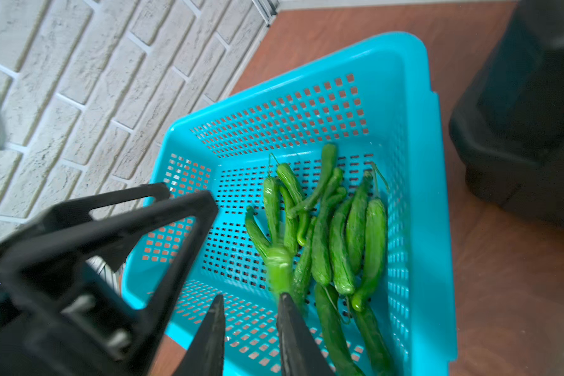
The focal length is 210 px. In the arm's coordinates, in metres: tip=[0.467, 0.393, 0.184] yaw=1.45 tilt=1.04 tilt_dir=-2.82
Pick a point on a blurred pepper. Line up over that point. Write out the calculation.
Blurred pepper: pixel (276, 265)
Spot straight below the gripper: (345, 300)
Offset right in the picture ≈ -0.063 m
Offset up in the picture ≈ 0.032 m
Picture right, in the arm's axes = (cos(yaw), sin(yaw)) = (cos(1.45), sin(1.45)) = (0.121, 0.993)
Picture up, in the arm's axes = (-sin(yaw), cos(yaw)) = (-0.993, 0.121)
Move = offset right × picture right + offset up × picture up = -0.063 × (0.121, 0.993) + 0.032 × (-0.993, 0.121) = (-0.039, -0.059) m
Goal = tip + move = (0.467, 0.393) + (-0.039, -0.059) = (0.428, 0.334) m
Length of the move = √((-0.039)² + (-0.059)²) = 0.071 m
Lined up to begin with (within 0.02 m)? 0.071 ≥ 0.02, so no
